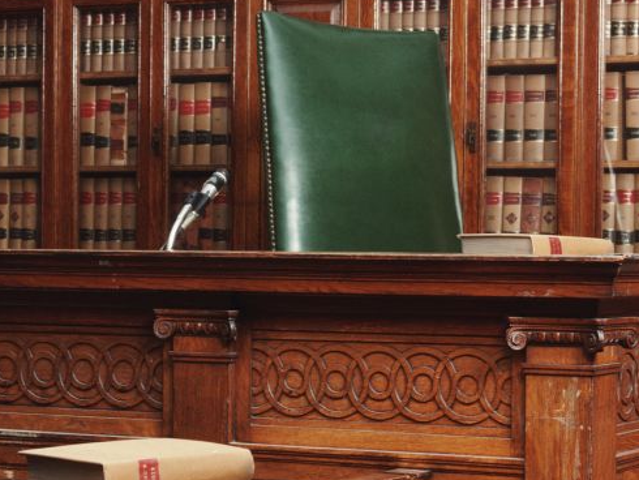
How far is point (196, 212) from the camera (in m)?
3.133
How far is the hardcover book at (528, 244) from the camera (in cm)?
249.8
